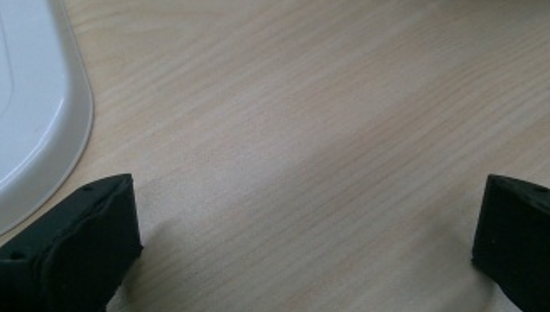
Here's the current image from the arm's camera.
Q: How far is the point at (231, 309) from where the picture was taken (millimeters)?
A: Roughly 92mm.
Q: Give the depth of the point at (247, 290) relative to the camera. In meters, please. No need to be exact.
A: 0.09m, roughly.
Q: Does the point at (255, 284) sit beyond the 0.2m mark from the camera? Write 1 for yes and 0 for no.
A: 0
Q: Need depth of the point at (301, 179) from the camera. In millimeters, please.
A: Roughly 110mm from the viewpoint.
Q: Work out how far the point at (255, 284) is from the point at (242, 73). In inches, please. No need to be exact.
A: About 3in.
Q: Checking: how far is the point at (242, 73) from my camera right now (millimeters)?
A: Maybe 130mm.
